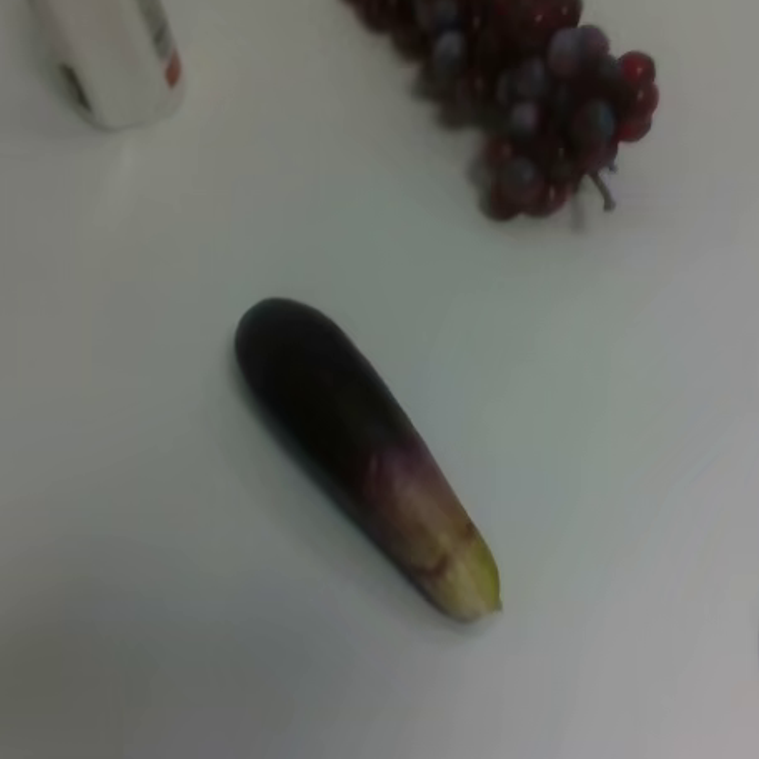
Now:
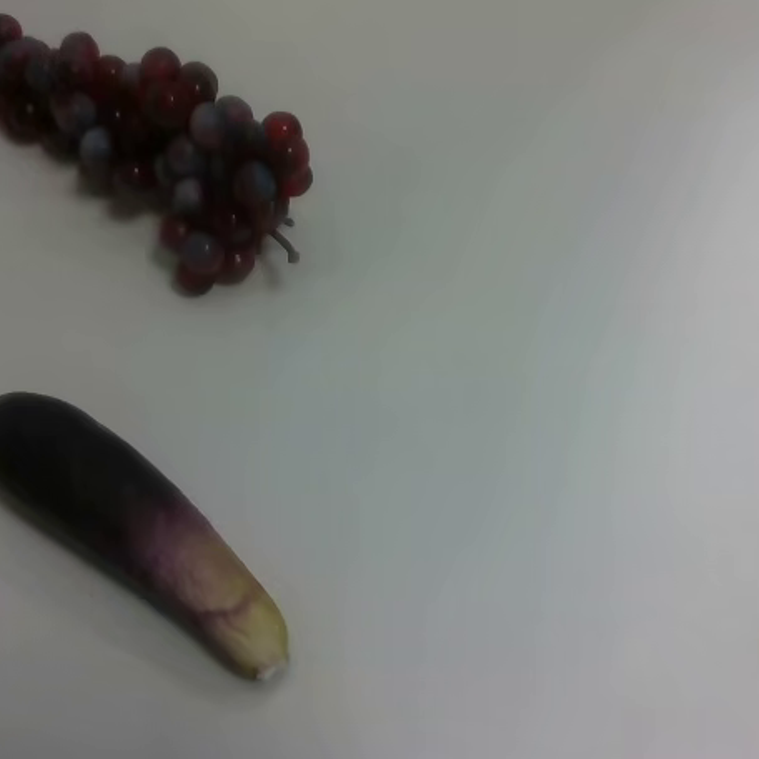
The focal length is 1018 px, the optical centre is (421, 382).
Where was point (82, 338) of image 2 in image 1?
[384, 235]
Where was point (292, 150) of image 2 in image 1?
[642, 94]
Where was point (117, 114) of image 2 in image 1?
[476, 20]
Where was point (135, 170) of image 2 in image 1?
[478, 82]
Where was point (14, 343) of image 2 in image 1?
[322, 223]
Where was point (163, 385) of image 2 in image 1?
[448, 300]
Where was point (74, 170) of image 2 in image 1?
[416, 68]
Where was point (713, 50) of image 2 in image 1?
out of view
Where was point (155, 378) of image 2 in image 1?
[442, 291]
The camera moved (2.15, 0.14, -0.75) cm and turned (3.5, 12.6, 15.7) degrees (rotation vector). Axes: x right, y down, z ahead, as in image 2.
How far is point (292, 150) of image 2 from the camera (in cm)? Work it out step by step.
In image 1: (642, 94)
Lens distortion: small
Without the rotation = (642, 94) rotated by (-3.5, -12.6, -15.7) degrees = (341, 146)
Shift in x = 341 − 292 = 49 px
Pixels from centre = 341 − 421 = -80 px
Depth = (focal length × move right − pixels from centre × move ahead) / shift = (1018 × 2.15 − (-80) × (-0.75)) / 49 = (2188.7 − 60) / 49 = 2128.7 / 49 = 43.4 cm
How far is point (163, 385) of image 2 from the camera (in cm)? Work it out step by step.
In image 1: (448, 300)
Lens distortion: small
Without the rotation = (448, 300) rotated by (-3.5, -12.6, -15.7) degrees = (209, 387)
Shift in x = 209 − 163 = 46 px
Pixels from centre = 209 − 421 = -212 px
Depth = (focal length × move right − pixels from centre × move ahead) / shift = (1018 × 2.15 − (-212) × (-0.75)) / 46 = (2188.7 − 159) / 46 = 2029.7 / 46 = 44.1 cm
